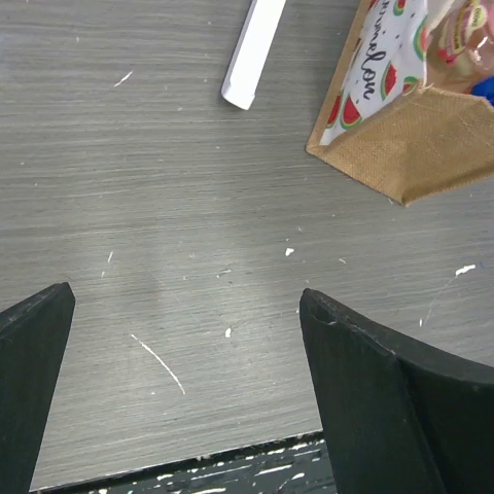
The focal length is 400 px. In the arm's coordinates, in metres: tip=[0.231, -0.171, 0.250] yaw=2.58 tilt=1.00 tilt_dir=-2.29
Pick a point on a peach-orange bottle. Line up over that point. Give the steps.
Peach-orange bottle: pixel (473, 41)
Where the gripper would land: (124, 290)
Error right in the picture ≈ 0.228 m
Error up in the picture ≈ 0.182 m
Picture right, in the arm's axes = (cos(yaw), sin(yaw)) = (cos(2.58), sin(2.58)) = (-0.846, 0.533)
Picture up, in the arm's axes = (-sin(yaw), cos(yaw)) = (-0.533, -0.846)
Move = error right · picture right + error up · picture up = 0.228 · (-0.846, 0.533) + 0.182 · (-0.533, -0.846) = (-0.290, -0.032) m
Target = tip + move = (0.231, -0.171) + (-0.290, -0.032) = (-0.059, -0.203) m
Distance to move = √((-0.290)² + (-0.032)²) = 0.292 m
Lined up before the move (within 0.02 m)? 0.292 ≥ 0.02, so no
